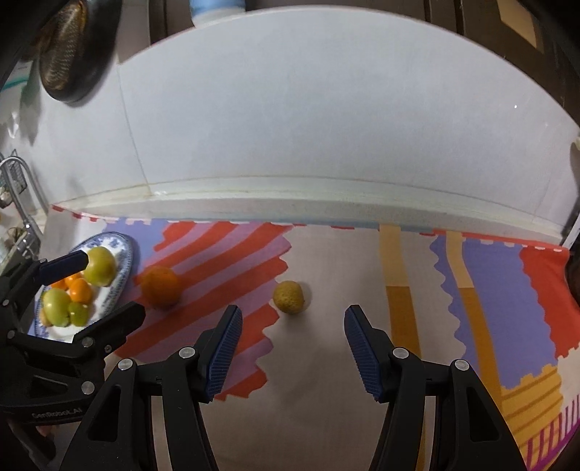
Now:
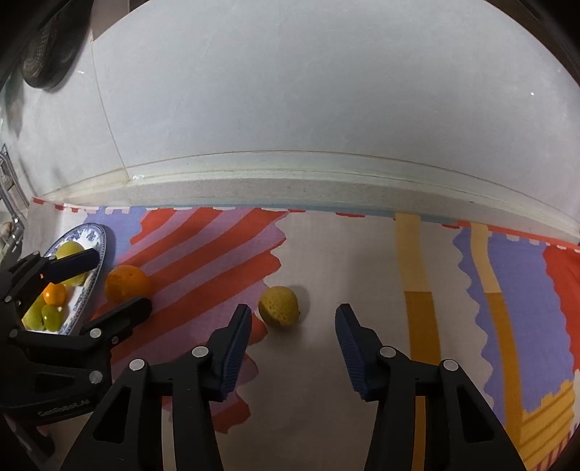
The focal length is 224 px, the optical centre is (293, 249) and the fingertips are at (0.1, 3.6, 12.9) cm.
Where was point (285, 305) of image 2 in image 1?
[294, 293]
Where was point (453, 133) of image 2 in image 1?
[429, 158]
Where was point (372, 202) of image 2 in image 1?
[360, 216]
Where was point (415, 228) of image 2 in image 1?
[396, 237]
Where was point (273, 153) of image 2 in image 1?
[280, 178]
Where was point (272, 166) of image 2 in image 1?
[279, 188]
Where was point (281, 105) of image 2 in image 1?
[288, 139]
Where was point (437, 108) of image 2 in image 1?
[415, 139]
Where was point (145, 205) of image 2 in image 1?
[166, 218]
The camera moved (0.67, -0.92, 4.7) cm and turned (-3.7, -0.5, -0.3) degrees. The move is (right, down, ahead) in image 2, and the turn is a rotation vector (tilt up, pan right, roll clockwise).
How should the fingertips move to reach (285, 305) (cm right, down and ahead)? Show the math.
Match in image 1: (294, 293)
Lens distortion: small
Corrected for the turn = (294, 293) rotated by (3.7, 0.5, 0.3) degrees = (296, 278)
Shift in y = 278 - 305 = -27 px
Pixels from centre = 278 - 249 = 29 px
Depth = (focal length * move down - pixels from centre * move ahead) / shift = (224 * (-0.92) - 29 * 4.7) / (-27) = (-206.08 - 136.3) / (-27) = -342.38 / (-27) = 12.7 cm
Right of the camera = (x - centre x) * depth / focal length = (285 - 293) * 12.7 / 224 = -0.5 cm
Down from the camera = (y - centre y) * depth / focal length = (305 - 249) * 12.7 / 224 = 3.2 cm
From the fingertips = (right, down, depth) - fingertips = (-0.5, 3.2, 12.7) - (0.1, 3.6, 12.9) = (-0.6, -0.4, -0.2) cm
Would closing now pinch that exact spot? yes
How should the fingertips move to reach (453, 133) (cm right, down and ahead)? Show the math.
Match in image 1: (429, 158)
Lens distortion: too large to triangulate
Estimated depth ~ 13.4 cm
Right of the camera ~ 13.6 cm
Down from the camera ~ -9.9 cm
From the fingertips = (right, down, depth) - fingertips = (13.6, -9.9, 13.4) - (0.1, 3.6, 12.9) = (13.5, -13.5, 0.5) cm
Would closing now pinch that exact spot? no
